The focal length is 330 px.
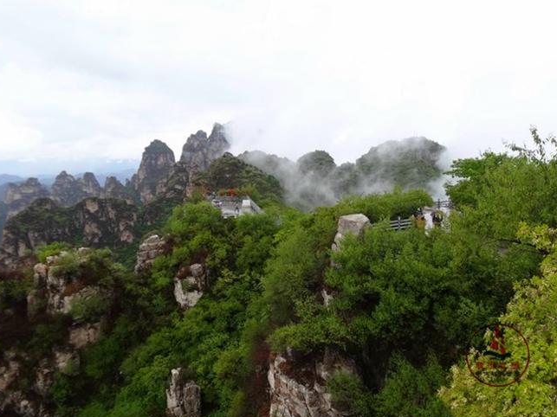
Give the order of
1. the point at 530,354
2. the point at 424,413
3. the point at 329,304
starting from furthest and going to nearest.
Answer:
the point at 329,304, the point at 424,413, the point at 530,354

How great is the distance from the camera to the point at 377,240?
47.0 feet

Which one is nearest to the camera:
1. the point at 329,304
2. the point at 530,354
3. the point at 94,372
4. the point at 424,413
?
the point at 530,354

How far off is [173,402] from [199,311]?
232 inches

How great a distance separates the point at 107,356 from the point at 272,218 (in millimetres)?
15716

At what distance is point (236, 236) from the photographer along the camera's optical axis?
27.1 meters

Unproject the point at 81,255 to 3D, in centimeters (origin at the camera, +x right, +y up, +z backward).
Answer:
(-1536, -371, -2582)

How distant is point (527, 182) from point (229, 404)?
726 inches

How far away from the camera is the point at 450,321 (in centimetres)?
1167

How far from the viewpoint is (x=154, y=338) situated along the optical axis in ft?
75.7

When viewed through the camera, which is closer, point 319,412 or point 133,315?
point 319,412

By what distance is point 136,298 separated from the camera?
25538 mm

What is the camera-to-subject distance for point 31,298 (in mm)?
23708

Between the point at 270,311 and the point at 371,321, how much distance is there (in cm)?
786

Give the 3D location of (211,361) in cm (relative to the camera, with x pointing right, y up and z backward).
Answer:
(-421, -966, -2076)

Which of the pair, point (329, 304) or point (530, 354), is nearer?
point (530, 354)

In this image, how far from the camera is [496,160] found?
902 inches

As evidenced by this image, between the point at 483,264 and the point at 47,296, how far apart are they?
27.5 metres

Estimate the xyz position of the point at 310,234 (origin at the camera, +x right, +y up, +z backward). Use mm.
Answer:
(1792, -1496, -18516)

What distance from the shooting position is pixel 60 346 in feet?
75.1

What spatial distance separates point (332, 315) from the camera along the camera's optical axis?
13837 mm

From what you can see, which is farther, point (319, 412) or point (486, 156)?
point (486, 156)

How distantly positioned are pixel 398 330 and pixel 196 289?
637 inches
